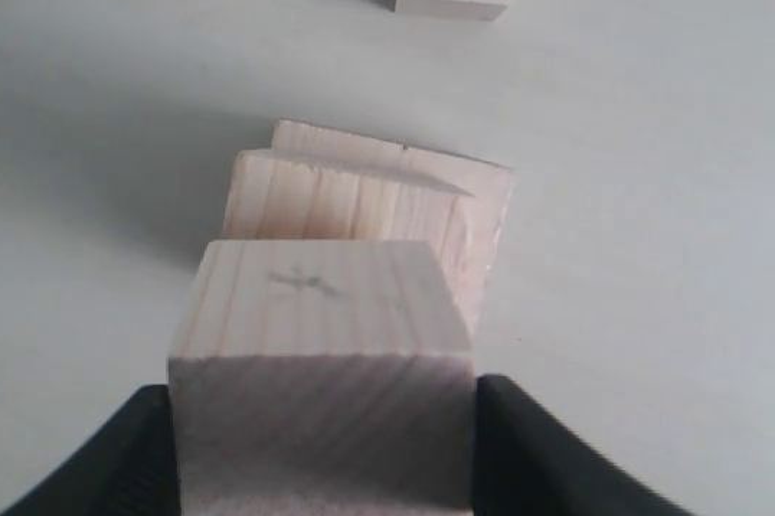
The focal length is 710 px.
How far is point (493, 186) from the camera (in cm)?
23.0
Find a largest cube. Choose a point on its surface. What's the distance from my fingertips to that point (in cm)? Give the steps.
Where the fingertips would meet: pixel (321, 437), depth ≈ 12.0 cm
Largest cube: pixel (321, 381), depth ≈ 11.2 cm
Forward = object depth - fingertip depth = 11.2 - 12.0 = -0.8 cm
Right of the fingertips ≈ 0.0 cm
Down from the fingertips ≈ -1.1 cm
Distance = √(forward² + right² + down²) = √((-0.8)² + 0.0² + (-1.1)²) = 1.4 cm
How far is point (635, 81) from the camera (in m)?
0.296
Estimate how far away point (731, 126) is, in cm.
29.6
